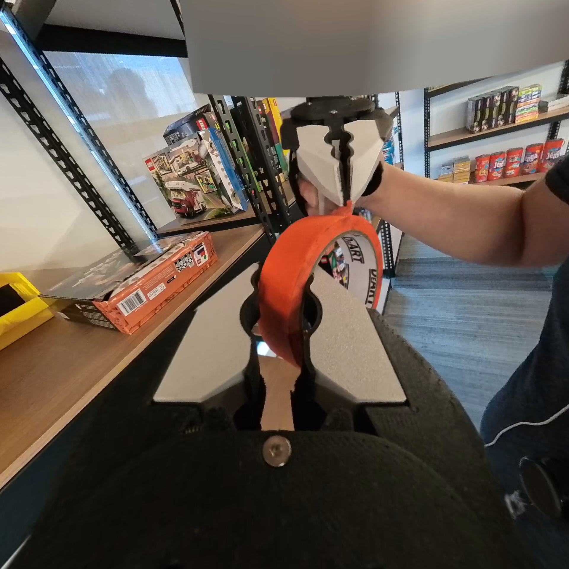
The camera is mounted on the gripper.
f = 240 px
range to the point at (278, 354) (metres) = 0.13
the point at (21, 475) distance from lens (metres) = 0.21
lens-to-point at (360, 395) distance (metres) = 0.06
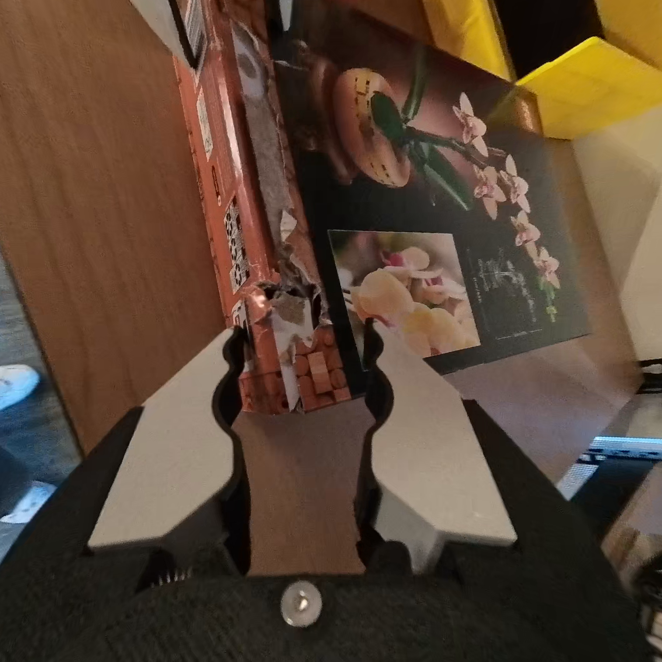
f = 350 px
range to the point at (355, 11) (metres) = 0.19
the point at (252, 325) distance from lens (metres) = 0.13
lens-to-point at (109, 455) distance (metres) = 0.07
